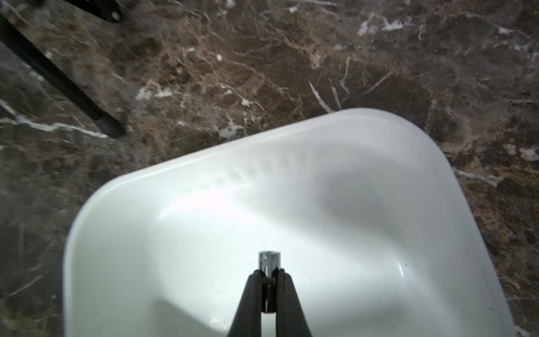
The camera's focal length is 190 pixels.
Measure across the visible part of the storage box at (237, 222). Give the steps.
Actual span ≈ 24.0 cm
Opposite edges: (73, 222), (475, 222)
Span in the image = 475 - 73 = 402 px
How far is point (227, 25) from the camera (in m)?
0.217
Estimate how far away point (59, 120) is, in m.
0.229
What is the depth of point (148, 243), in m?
0.172
